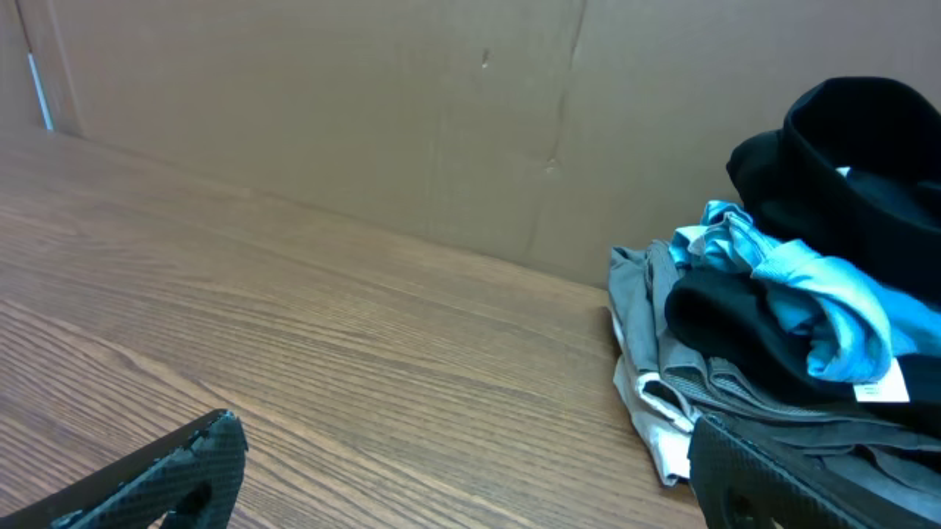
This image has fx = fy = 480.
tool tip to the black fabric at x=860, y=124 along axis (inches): 10.8
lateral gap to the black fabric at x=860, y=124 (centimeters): 27.6 right
